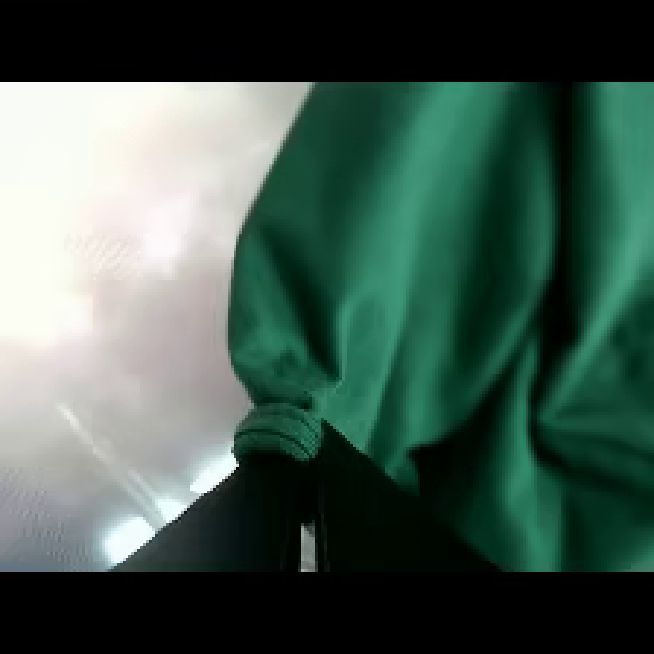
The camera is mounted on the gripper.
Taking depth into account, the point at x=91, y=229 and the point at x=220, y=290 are 38 mm apart.
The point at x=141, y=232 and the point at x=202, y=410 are 53 mm apart.
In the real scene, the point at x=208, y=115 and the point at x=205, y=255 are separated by 33 mm, point to point.
